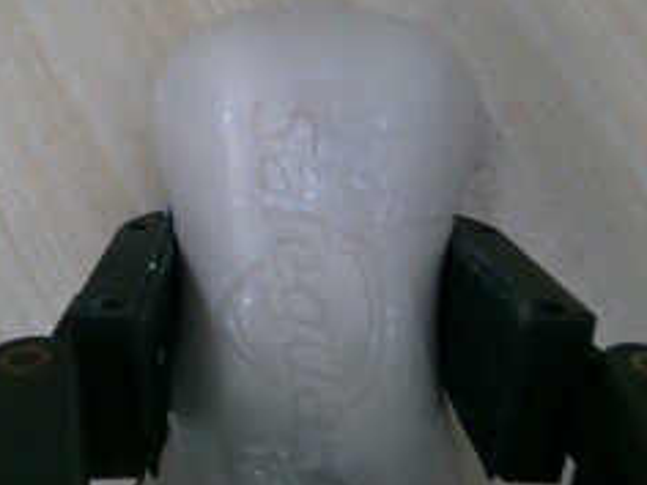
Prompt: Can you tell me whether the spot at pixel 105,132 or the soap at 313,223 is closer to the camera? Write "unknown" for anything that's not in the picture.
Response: The soap at 313,223, I think.

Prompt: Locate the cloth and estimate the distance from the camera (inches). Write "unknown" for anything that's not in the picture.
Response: unknown

